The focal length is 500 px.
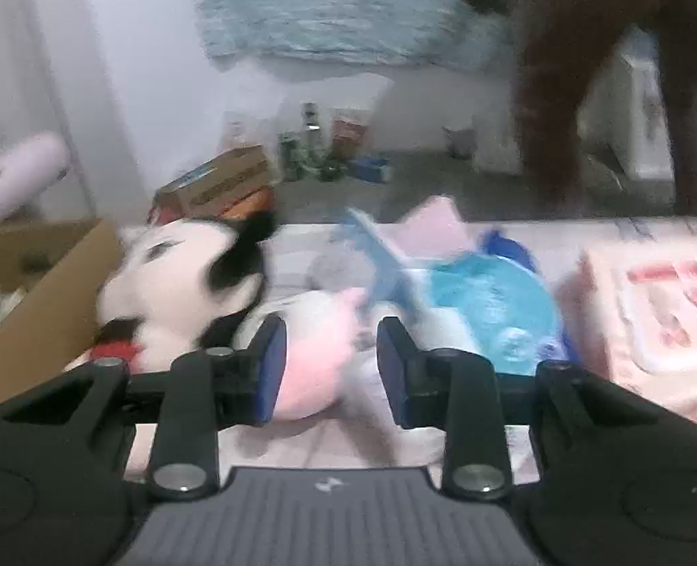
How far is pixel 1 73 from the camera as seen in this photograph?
119.8cm

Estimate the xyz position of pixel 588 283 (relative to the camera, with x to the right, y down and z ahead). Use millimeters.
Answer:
(192, 6, 371)

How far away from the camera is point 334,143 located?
1.837m

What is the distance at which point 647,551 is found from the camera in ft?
0.146

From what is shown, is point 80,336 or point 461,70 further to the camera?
point 461,70

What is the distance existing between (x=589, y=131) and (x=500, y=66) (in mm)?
400

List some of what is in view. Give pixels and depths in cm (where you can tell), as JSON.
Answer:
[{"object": "pink plush", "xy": [316, 345], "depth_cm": 35.9}, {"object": "doll", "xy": [180, 284], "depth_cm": 38.5}, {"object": "pink cloth", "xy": [438, 219]}]

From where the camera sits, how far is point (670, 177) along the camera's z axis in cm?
135.9

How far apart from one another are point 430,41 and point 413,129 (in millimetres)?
341

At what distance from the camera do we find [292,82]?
1.777 metres

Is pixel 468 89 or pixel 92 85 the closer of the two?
pixel 92 85

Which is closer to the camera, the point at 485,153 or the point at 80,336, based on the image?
the point at 80,336

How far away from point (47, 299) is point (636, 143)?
159.0cm

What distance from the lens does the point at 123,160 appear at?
4.855ft

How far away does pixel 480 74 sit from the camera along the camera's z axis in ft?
5.207

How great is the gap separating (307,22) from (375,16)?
254mm

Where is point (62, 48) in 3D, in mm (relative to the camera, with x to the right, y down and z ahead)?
(-923, -723, 1286)

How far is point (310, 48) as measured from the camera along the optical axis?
167.2cm
